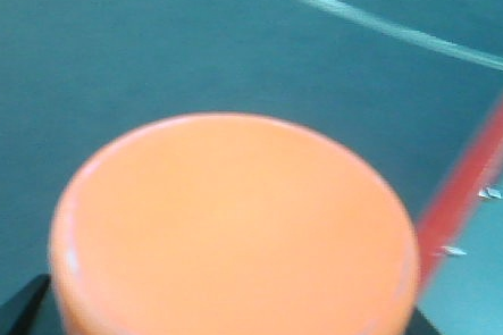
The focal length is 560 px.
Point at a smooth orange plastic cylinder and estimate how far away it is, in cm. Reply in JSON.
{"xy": [235, 265], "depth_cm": 7.6}
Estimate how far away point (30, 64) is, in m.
0.694
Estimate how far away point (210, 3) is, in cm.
79.5
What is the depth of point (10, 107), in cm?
63.6
